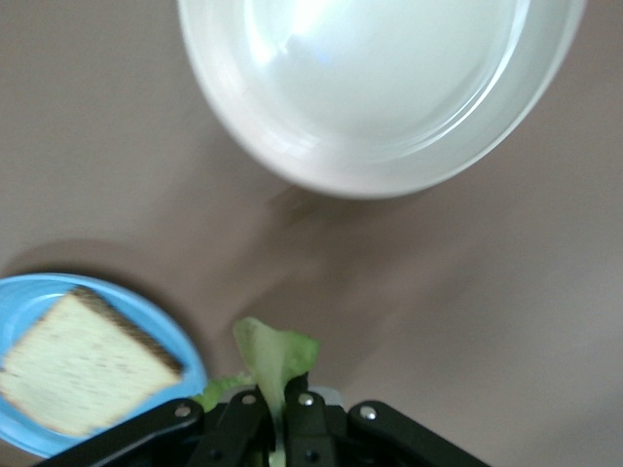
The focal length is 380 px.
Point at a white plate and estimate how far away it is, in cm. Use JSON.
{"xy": [362, 97], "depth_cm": 22.2}
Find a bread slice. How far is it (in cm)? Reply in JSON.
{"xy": [83, 367], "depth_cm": 28.9}
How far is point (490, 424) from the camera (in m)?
0.344
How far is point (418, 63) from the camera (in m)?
0.215
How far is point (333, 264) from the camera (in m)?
0.274
